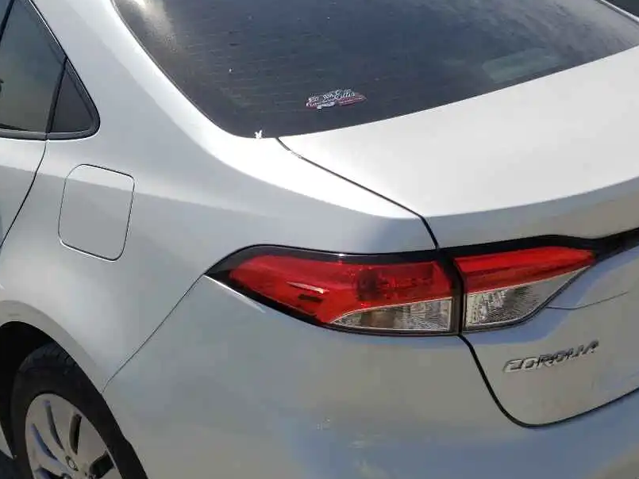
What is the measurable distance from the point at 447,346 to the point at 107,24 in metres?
1.12

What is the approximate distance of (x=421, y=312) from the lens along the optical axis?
1751 millimetres

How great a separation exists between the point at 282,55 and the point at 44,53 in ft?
1.98

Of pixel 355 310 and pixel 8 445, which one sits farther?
pixel 8 445

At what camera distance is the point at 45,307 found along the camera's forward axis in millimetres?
2249

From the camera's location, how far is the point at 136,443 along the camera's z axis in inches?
81.6

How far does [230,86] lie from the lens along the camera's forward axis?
2.16m

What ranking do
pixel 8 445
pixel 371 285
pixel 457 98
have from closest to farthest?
pixel 371 285 < pixel 457 98 < pixel 8 445

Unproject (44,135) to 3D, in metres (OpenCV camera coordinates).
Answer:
(-0.65, -0.25, 2.37)

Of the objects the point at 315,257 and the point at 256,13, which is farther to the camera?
the point at 256,13

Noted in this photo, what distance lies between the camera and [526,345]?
1.79 metres

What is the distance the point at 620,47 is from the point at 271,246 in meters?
1.28

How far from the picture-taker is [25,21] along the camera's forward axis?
2522 millimetres

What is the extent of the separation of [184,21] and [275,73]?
0.91 ft

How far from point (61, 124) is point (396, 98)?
78 cm

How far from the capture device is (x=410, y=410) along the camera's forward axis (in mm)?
1770

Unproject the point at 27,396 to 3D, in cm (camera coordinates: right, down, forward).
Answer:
(-73, 39, 248)

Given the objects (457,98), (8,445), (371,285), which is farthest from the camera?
(8,445)

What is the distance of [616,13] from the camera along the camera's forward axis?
2925 millimetres

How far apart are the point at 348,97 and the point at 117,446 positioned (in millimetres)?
909

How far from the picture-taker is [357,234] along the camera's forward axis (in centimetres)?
173

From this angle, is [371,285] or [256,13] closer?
[371,285]

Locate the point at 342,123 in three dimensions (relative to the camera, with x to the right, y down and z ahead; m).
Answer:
(0.05, -0.24, 2.07)
